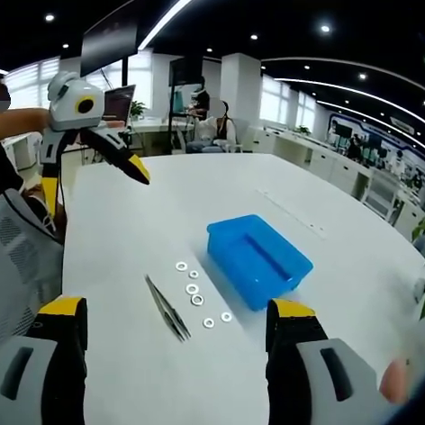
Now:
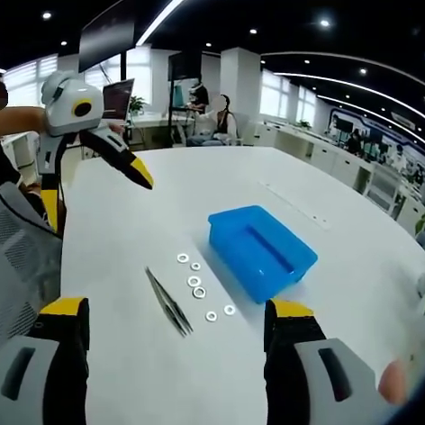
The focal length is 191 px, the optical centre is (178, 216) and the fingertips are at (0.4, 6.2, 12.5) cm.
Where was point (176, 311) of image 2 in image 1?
[174, 318]
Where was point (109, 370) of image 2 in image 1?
[108, 373]
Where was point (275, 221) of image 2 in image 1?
[272, 230]
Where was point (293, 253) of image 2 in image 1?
[290, 262]
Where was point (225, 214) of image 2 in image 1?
[223, 223]
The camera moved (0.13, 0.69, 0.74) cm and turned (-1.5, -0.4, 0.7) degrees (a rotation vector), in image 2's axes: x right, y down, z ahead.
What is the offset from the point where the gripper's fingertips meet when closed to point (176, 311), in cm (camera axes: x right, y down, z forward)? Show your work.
Match in image 1: (174, 318)
Lens distortion: too large to triangulate
Estimated depth ≈ 22.8 cm
Right of the camera ≈ -0.4 cm
Down from the camera ≈ 12.5 cm
Offset = (right, down, depth) − fingertips = (-0.4, 12.5, 22.8) − (0.4, 6.2, 12.5) = (-0.8, 6.3, 10.3) cm
Would closing now pinch that exact spot? no
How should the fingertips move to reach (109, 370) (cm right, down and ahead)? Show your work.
Match in image 1: (108, 373)
Lens distortion: too large to triangulate
Estimated depth ≈ 15.1 cm
Right of the camera ≈ -7.8 cm
Down from the camera ≈ 17.3 cm
Offset = (right, down, depth) − fingertips = (-7.8, 17.3, 15.1) − (0.4, 6.2, 12.5) = (-8.2, 11.1, 2.6) cm
Would closing now pinch that exact spot? no
